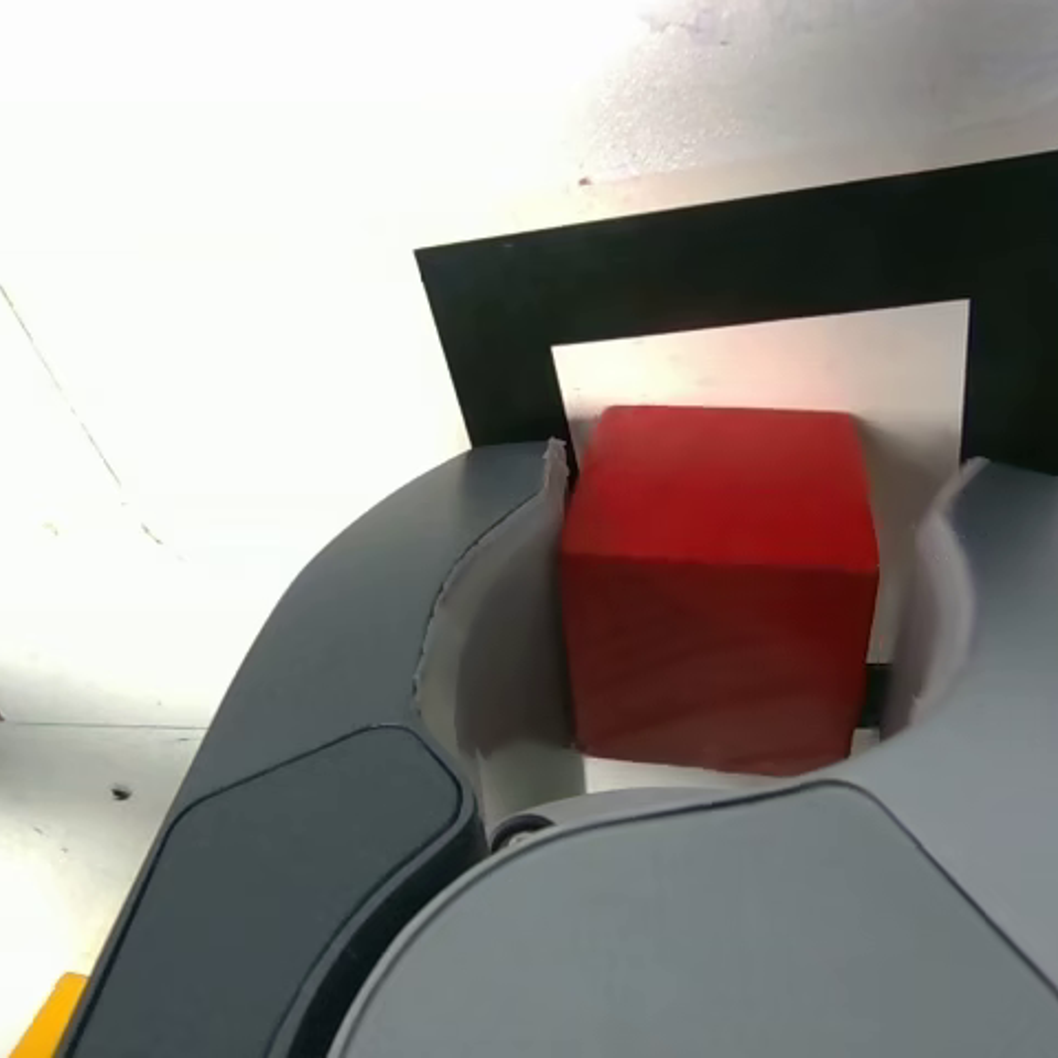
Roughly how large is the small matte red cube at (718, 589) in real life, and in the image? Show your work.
Real size ≈ 5.4 cm
Opposite edges: (712, 768), (724, 411)
Size in the image = √((724 - 712)² + (768 - 411)²) = 357 px
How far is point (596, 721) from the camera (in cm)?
12.3
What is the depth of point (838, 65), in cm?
10.6
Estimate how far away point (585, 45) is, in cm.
11.1
